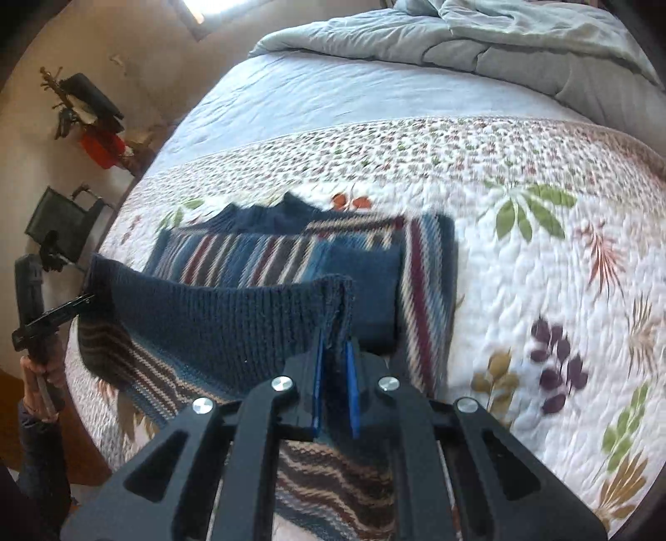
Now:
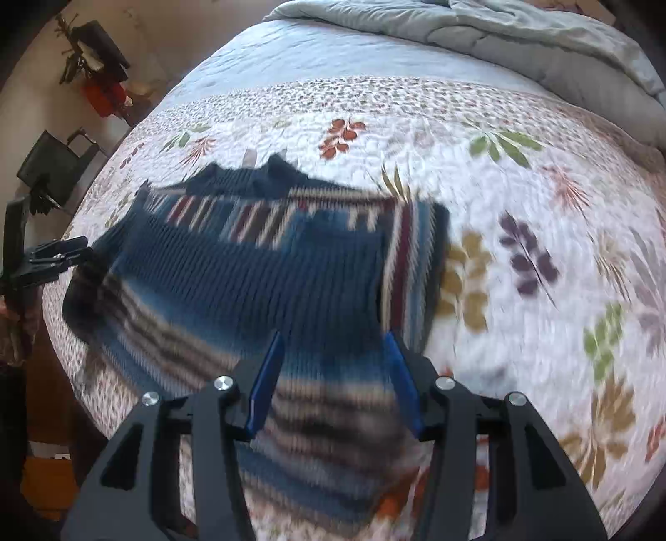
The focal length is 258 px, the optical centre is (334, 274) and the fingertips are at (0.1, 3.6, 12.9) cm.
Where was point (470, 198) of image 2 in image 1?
[499, 303]
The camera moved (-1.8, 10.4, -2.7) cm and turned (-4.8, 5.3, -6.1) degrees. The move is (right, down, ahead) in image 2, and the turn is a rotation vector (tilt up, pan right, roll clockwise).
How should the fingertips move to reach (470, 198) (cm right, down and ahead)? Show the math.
Same point in image 1: (499, 303)
Lens distortion: too large to triangulate
Depth by eye ≈ 23.7 cm
Right of the camera ≈ 14.5 cm
Down from the camera ≈ -8.0 cm
From the fingertips = (right, down, depth) − fingertips = (14.5, -8.0, 23.7) − (0.1, 3.6, 12.9) = (14.4, -11.6, 10.8) cm
Would the fingertips close on that exact spot? no
